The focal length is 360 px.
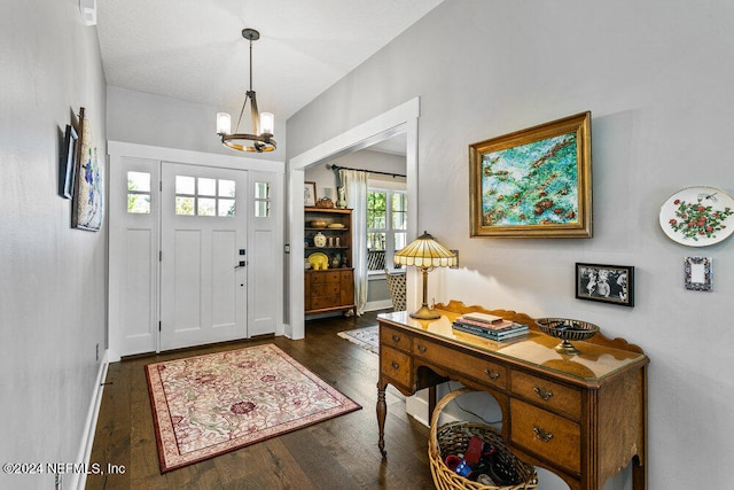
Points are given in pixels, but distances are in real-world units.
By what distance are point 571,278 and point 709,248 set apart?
0.52 meters

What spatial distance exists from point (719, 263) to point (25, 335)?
7.46 ft

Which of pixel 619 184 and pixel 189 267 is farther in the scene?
pixel 189 267

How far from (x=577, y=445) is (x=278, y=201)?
165 inches

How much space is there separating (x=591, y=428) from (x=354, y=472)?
4.23 ft

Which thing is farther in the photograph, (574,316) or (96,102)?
(96,102)

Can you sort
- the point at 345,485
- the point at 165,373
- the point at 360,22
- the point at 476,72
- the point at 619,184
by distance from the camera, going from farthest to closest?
1. the point at 165,373
2. the point at 360,22
3. the point at 476,72
4. the point at 345,485
5. the point at 619,184

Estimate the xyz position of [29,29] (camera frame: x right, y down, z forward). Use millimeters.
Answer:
(-979, -625, 1032)

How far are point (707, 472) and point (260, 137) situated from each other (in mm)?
3085

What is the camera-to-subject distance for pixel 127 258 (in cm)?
385

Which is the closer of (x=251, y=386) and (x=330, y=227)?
(x=251, y=386)

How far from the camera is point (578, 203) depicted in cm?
168

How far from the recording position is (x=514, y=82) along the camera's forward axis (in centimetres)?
201

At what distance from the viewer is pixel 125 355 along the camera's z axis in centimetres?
384

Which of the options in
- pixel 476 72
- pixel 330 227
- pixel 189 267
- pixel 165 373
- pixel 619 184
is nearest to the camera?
pixel 619 184

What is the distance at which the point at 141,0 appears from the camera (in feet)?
7.98

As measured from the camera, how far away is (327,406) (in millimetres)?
2707

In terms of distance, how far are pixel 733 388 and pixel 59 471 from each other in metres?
2.52

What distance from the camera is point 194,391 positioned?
2.96 m

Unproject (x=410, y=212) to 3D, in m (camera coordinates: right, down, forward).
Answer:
(0.33, -0.25, 2.74)

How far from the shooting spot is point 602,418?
1.25 metres

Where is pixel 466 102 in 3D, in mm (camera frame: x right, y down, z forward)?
(637, -913, 2287)

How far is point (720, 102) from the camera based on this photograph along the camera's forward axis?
4.33 feet
